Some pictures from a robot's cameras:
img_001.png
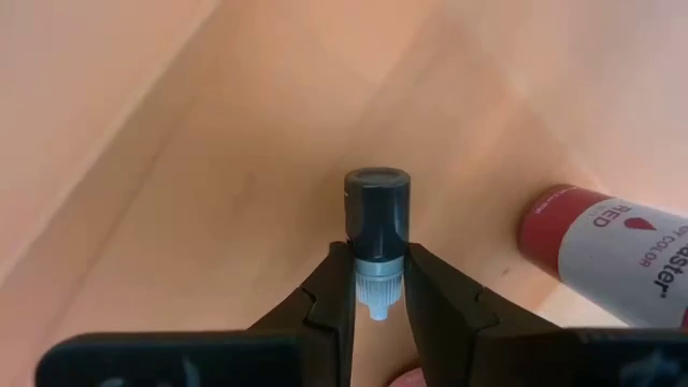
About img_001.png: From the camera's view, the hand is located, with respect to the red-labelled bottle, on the left.
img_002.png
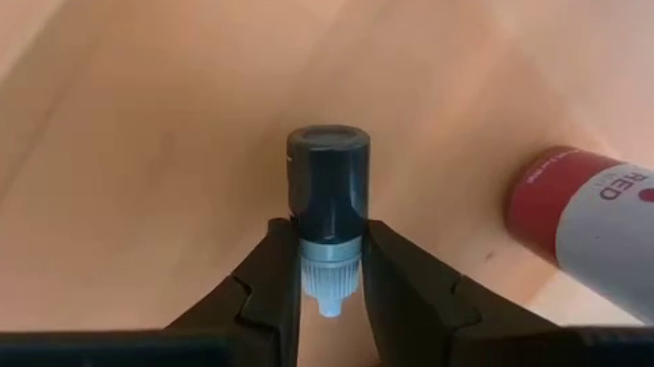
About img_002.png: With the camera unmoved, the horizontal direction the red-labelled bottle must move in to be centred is left.
